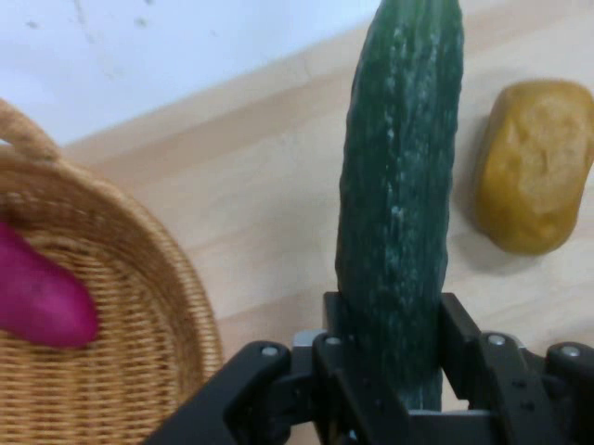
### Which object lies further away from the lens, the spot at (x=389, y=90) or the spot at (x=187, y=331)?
spot at (x=187, y=331)

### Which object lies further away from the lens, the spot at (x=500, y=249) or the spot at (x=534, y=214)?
spot at (x=500, y=249)

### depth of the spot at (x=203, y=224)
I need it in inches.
13.6

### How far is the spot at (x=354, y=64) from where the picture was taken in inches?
13.6

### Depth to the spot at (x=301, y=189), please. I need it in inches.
13.4

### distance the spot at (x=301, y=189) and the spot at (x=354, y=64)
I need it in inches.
3.3

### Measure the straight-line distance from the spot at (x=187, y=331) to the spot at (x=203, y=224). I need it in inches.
2.7

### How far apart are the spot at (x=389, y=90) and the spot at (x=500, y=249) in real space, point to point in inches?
7.9

